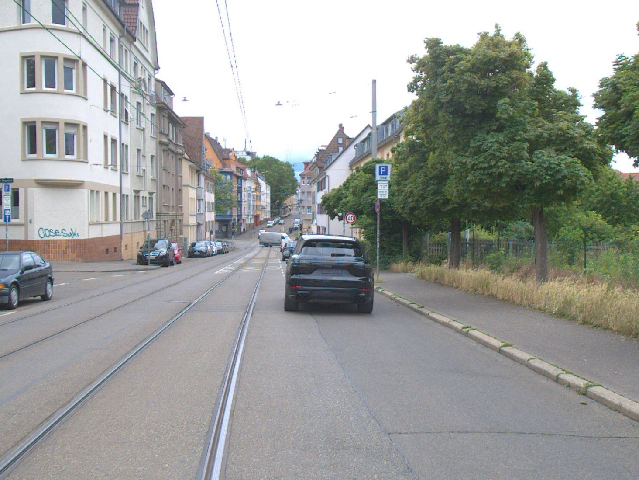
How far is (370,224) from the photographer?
36.7 m

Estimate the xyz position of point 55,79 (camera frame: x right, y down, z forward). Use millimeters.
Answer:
(-15534, -8977, 41718)

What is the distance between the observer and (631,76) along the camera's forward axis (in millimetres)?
9428

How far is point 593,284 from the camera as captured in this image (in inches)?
577

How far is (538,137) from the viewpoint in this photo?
15631 millimetres

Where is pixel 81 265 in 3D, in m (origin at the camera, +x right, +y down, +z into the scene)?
(-12.77, 1.31, 38.02)

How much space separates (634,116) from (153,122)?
5339 centimetres

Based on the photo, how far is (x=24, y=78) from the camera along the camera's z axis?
123ft

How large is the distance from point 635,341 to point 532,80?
771cm

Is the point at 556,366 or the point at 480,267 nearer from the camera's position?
the point at 556,366

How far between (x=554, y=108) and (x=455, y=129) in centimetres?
241

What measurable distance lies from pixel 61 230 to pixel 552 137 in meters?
29.2

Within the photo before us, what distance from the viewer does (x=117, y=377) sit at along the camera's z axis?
8.05m

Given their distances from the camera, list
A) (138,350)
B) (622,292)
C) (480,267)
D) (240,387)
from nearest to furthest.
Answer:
(240,387) < (138,350) < (622,292) < (480,267)

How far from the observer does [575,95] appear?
16.9 meters

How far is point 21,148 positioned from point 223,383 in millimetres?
33872

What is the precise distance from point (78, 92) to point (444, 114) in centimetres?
2774

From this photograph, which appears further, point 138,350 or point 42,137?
point 42,137

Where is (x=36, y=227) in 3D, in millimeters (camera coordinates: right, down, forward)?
(-14907, -626, 37345)

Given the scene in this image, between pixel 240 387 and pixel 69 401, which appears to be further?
pixel 240 387

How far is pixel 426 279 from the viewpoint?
26.6 meters

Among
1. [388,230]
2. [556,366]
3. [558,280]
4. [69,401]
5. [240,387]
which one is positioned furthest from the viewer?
[388,230]

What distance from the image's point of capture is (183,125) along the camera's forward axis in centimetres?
7864
